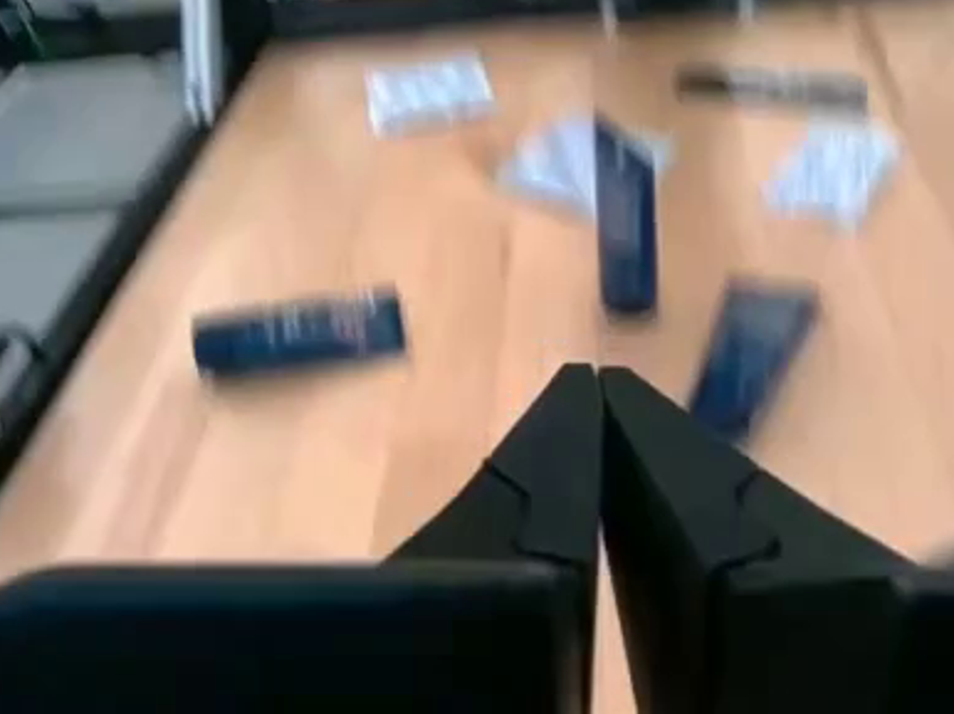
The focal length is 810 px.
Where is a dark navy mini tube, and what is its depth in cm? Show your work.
Pixel: (310, 332)
Edge pixels: (193, 351), (401, 319)
Size in pixels = √((401 - 193)² + (351 - 319)²) = 210 px
Real size ≈ 10.3 cm
Depth = focal length × real size / size in pixels = 810 × 10.3 / 210 = 39.7 cm
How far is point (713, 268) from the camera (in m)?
0.425
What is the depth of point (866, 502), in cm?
31.6
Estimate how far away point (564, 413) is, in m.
0.088
